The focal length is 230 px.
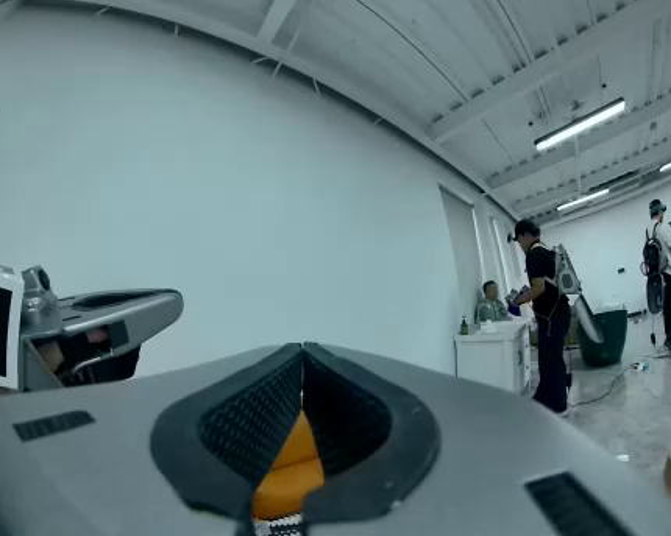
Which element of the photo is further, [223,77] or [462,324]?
[462,324]

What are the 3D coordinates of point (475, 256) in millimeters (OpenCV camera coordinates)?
(2142, -121, 3445)

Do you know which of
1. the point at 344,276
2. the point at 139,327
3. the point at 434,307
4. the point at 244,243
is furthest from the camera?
the point at 434,307

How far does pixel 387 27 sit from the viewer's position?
1134mm

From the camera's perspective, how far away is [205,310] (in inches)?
33.80

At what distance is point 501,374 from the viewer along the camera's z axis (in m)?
1.765

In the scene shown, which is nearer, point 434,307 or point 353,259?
point 353,259

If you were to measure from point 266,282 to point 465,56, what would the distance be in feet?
7.421

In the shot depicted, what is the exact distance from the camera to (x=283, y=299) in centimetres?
108.5

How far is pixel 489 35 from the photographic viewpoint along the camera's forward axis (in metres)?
1.128

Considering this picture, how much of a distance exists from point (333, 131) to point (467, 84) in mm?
1414

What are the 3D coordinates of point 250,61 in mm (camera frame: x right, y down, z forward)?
(-552, -1404, 1160)

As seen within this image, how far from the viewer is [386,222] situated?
5.587 feet

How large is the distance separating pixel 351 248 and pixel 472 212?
3214 millimetres

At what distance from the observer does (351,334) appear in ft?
4.361

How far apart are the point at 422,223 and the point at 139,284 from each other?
205.1 centimetres

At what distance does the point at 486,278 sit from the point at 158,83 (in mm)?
4497

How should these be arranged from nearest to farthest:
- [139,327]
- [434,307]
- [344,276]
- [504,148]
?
[139,327] → [344,276] → [434,307] → [504,148]

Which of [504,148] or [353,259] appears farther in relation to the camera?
[504,148]

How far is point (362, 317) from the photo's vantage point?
1.401 meters

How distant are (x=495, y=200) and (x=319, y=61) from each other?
416.8 centimetres

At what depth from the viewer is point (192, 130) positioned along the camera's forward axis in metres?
0.890

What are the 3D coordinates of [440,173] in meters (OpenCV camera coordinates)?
(1.313, -1.100, 2.646)
